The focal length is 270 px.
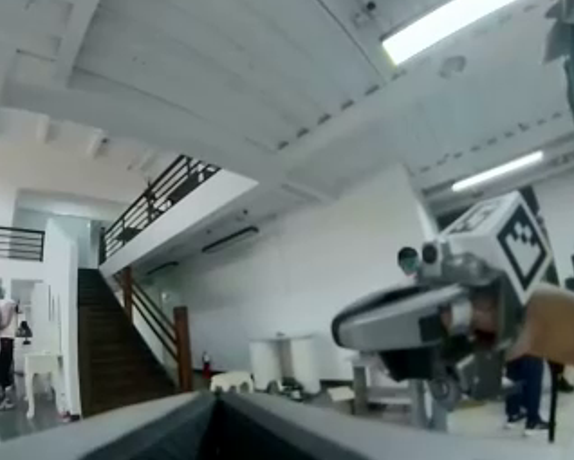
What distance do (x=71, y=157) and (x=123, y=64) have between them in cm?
671.8

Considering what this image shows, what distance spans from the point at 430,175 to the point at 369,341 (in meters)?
4.41

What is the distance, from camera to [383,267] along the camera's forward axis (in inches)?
133.76

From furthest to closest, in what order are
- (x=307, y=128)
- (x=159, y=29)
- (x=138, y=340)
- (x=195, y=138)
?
1. (x=138, y=340)
2. (x=307, y=128)
3. (x=195, y=138)
4. (x=159, y=29)

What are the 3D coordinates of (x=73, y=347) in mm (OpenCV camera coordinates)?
(-2262, 1271, 2167)

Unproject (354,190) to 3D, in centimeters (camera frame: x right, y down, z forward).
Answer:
(90.3, -52.8, 375.4)

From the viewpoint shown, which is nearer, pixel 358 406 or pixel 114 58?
pixel 114 58

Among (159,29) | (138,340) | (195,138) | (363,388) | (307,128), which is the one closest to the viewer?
(159,29)

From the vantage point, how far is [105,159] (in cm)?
666.5

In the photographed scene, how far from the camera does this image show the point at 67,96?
124.4 centimetres

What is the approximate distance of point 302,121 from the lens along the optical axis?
8.356ft

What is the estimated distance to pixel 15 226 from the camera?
463.2 centimetres

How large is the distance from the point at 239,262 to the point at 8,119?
6468 mm

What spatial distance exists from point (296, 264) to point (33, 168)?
7036 millimetres

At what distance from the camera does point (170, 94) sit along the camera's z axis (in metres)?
1.83

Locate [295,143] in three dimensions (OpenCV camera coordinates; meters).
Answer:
(0.101, -0.880, 2.809)

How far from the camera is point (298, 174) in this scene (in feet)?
10.44

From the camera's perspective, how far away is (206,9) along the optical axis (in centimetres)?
134.1

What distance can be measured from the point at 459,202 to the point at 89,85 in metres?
5.39

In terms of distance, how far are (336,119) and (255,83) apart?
2.930 feet

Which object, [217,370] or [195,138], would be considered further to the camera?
[217,370]

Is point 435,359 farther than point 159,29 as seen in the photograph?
No

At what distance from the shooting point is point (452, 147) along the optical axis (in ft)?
11.31
